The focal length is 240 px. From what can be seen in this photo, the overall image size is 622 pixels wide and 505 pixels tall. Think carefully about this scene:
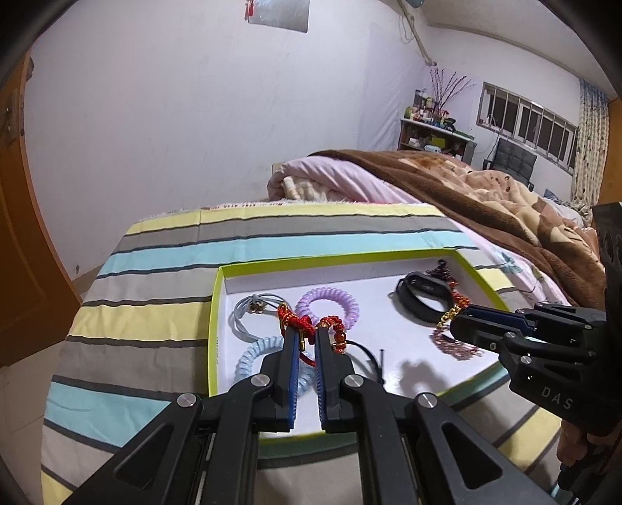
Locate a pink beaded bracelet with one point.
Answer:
(453,344)

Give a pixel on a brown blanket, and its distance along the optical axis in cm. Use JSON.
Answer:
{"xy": [486, 194], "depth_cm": 75.9}

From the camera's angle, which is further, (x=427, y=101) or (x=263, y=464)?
(x=427, y=101)

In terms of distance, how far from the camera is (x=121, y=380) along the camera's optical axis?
137 mm

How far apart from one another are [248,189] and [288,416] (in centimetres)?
138.3

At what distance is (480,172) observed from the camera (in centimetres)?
87.0

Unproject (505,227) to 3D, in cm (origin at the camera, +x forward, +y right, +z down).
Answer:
(53.2, 59.3, -13.2)

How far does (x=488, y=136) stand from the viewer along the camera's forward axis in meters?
1.61

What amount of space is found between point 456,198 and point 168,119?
1.19 m

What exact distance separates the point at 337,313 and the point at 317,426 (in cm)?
10.5

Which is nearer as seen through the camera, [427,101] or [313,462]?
[313,462]

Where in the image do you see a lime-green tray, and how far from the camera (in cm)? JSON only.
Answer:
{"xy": [216, 311], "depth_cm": 17.7}

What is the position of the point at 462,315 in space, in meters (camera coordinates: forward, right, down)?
(0.143, 0.109, 0.031)

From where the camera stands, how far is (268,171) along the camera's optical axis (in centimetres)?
132.1

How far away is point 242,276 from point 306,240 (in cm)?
11.8

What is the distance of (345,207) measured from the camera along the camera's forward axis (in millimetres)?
397

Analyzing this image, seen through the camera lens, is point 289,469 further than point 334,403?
Yes

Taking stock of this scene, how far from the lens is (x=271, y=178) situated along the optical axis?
0.71 meters

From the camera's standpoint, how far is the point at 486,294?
0.22 metres

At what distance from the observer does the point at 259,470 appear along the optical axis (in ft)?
0.36
